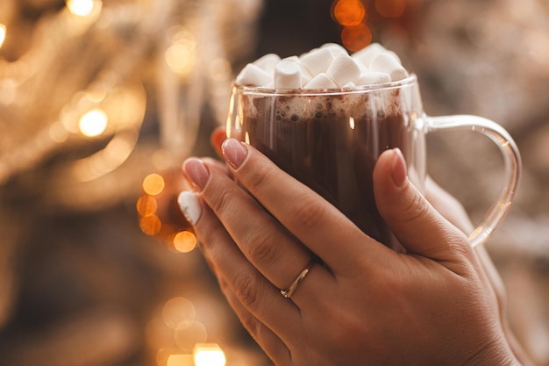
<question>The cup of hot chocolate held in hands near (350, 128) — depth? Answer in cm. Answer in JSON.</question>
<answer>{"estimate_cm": 34.8}</answer>
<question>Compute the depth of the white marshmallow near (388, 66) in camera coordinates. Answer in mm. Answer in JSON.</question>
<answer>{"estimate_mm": 366}</answer>
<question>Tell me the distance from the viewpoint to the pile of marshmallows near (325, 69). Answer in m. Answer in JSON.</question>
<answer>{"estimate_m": 0.360}</answer>
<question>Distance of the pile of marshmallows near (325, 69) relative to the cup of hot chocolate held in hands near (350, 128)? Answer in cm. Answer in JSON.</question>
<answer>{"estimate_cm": 3.0}</answer>
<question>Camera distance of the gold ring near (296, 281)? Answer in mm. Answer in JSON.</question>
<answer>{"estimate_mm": 342}</answer>
